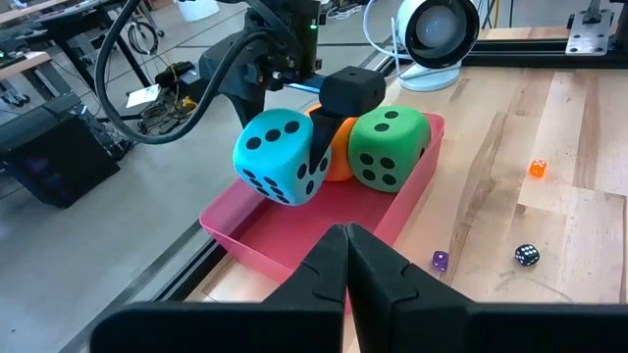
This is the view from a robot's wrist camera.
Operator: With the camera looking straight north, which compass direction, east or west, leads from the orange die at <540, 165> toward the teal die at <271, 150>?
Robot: west
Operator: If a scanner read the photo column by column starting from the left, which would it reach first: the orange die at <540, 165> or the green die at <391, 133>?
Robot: the green die
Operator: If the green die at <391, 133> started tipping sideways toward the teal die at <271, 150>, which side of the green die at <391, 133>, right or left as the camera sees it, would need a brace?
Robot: left
